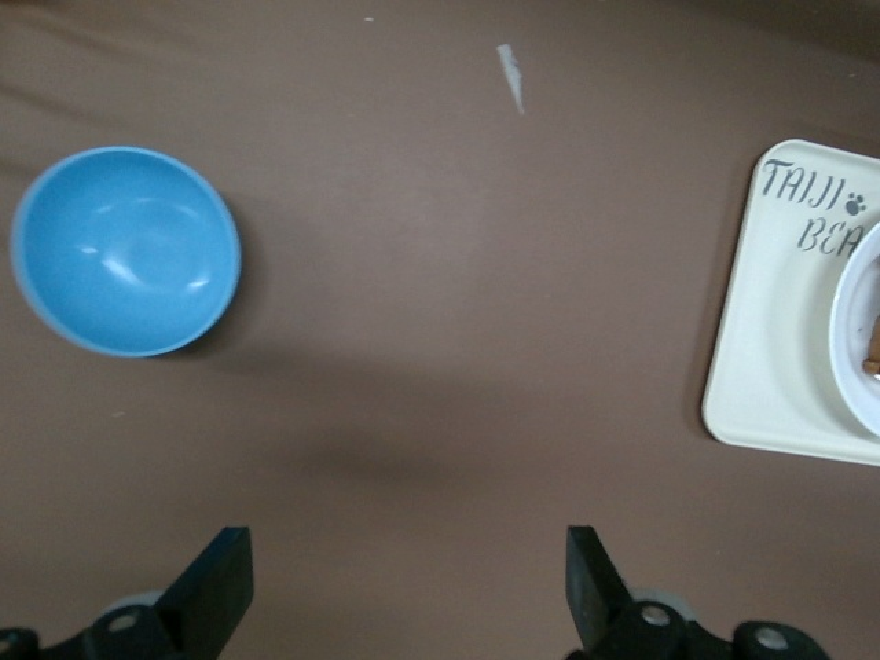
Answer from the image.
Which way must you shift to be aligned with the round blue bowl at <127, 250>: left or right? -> left
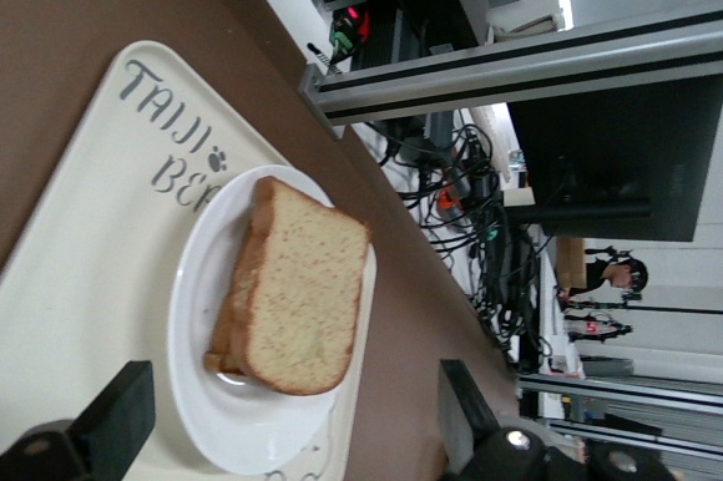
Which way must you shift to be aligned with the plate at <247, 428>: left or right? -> left
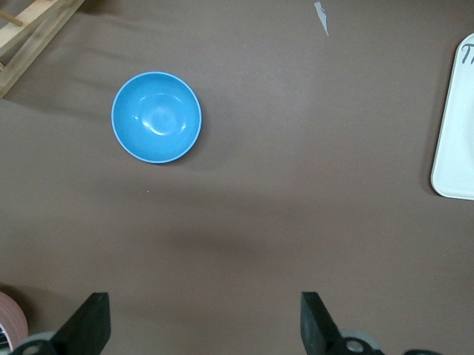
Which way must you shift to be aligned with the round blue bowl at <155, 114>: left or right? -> left
